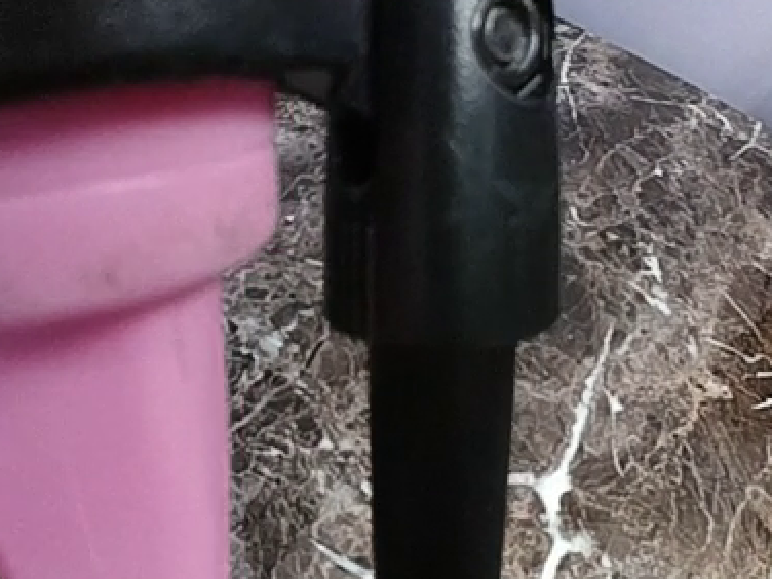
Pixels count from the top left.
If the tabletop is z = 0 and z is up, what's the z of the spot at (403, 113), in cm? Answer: 21.3 centimetres
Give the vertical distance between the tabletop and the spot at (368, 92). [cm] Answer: 21.3 centimetres
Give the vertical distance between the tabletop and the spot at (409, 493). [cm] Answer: 17.8 centimetres
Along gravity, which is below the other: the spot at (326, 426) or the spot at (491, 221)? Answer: the spot at (326, 426)
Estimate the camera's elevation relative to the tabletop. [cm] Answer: 24.6 centimetres
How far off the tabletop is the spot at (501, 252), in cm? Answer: 20.5 centimetres
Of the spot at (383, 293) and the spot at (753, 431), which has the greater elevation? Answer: the spot at (383, 293)
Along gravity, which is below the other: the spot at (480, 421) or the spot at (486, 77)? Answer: the spot at (480, 421)
